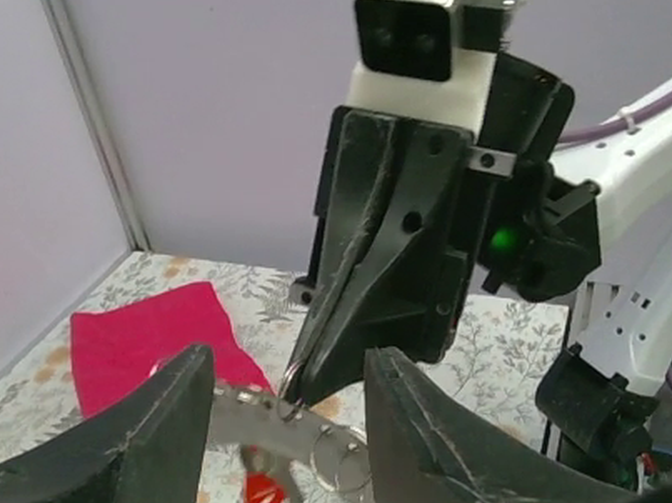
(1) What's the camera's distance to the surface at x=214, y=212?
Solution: approx. 105.7 centimeters
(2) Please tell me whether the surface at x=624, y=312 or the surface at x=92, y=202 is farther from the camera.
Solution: the surface at x=92, y=202
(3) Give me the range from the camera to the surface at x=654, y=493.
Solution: approx. 3.9 centimeters
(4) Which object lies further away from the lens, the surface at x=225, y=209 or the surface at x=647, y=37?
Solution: the surface at x=225, y=209
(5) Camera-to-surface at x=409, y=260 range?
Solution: approx. 26.8 centimeters
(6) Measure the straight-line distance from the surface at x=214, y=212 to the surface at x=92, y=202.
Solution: approx. 20.1 centimeters
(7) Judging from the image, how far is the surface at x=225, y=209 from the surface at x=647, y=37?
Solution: approx. 62.9 centimeters
